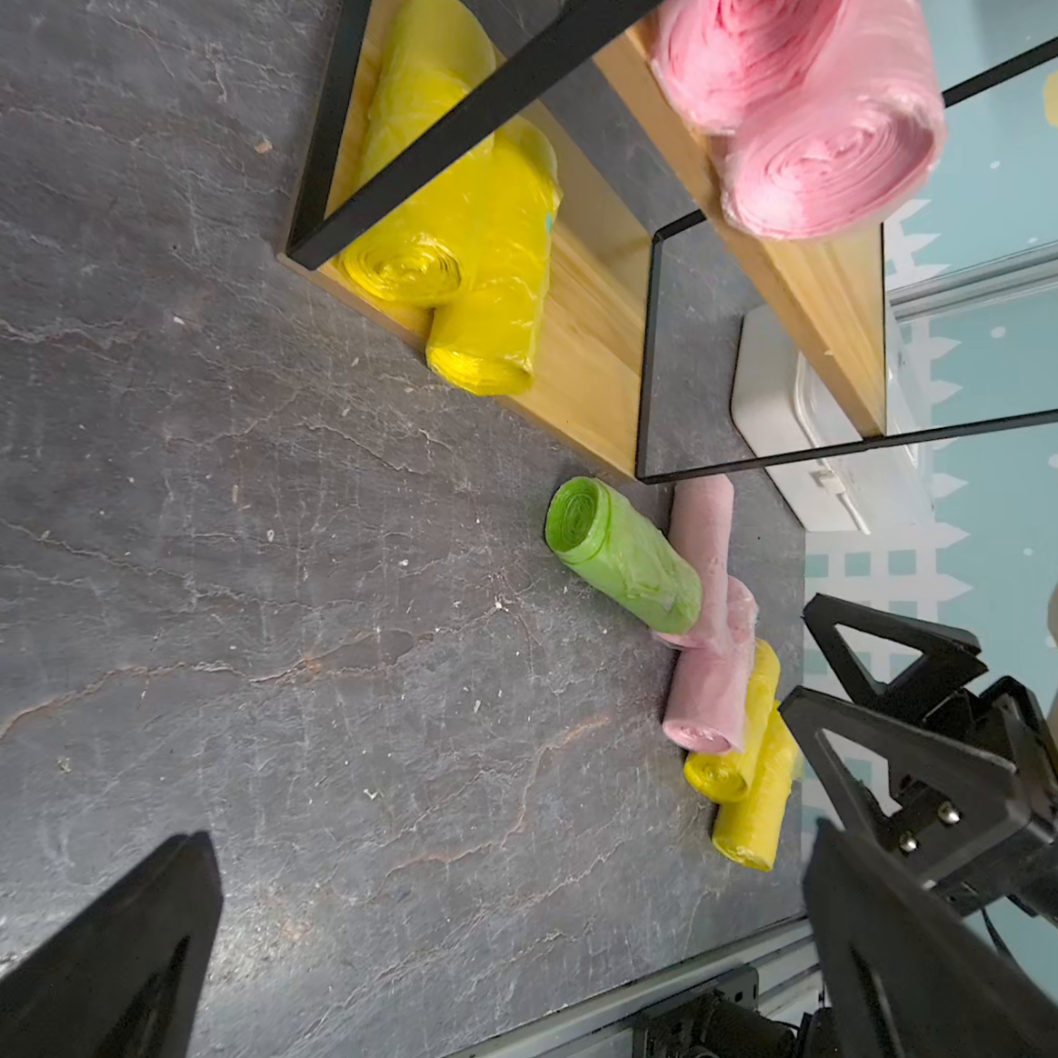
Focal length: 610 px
The real-world width of the green roll located at column 607, row 543 is close to 53 millimetres.
Comparing how far the green roll located at column 607, row 543 and the pale pink roll located at column 710, row 679 are from the camera, the farther is the pale pink roll.
The range from the camera to the yellow roll located at column 414, row 259 is 266 millimetres.
